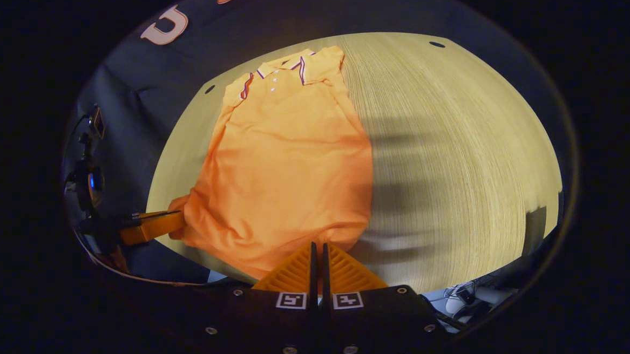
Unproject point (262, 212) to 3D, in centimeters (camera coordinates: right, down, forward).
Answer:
(-6.2, 4.8, 19.4)

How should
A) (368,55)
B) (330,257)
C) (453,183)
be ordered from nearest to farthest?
(330,257)
(453,183)
(368,55)

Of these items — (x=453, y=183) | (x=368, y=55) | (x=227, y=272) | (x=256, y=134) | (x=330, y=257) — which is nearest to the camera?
(x=330, y=257)

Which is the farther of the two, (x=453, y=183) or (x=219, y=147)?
(x=219, y=147)

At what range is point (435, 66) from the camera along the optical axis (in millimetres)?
219

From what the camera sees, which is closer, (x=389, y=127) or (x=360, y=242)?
(x=360, y=242)

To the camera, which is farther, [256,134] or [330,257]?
[256,134]

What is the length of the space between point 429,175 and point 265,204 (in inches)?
7.47

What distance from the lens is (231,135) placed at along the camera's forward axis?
10.60 inches

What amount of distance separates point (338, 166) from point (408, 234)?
4.36 inches

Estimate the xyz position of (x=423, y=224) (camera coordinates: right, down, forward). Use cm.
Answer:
(10.7, 5.3, 14.2)

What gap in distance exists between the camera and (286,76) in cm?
31.4

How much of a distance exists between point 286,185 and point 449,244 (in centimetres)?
19.7

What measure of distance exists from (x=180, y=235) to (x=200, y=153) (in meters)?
0.197

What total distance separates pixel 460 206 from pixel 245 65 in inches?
30.75

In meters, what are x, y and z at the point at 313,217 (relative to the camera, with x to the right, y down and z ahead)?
(-0.001, 0.047, 0.172)

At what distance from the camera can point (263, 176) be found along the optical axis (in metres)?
0.215

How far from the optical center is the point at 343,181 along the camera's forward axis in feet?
0.590

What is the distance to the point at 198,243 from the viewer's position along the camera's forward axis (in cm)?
19.6

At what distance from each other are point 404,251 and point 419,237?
0.021 metres

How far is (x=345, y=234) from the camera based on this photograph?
157mm

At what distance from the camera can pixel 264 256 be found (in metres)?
0.166

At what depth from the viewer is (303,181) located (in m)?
0.196
